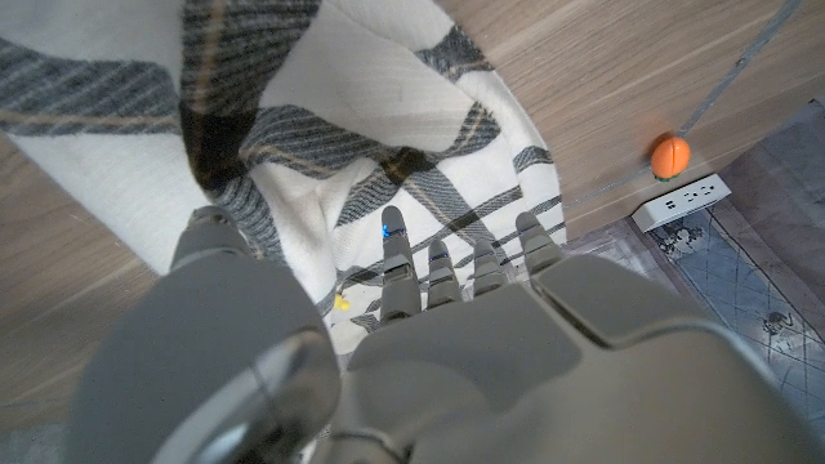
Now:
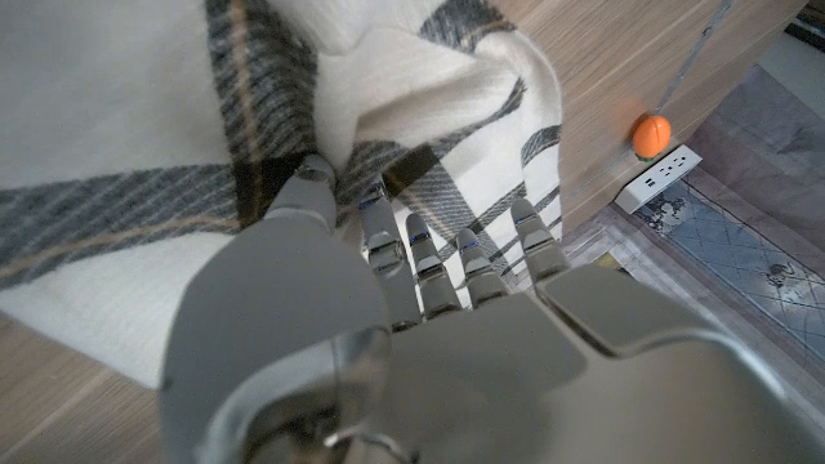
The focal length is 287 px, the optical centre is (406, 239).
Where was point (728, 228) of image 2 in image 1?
[740, 268]
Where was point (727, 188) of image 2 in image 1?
[751, 228]
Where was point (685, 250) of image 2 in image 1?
[688, 278]
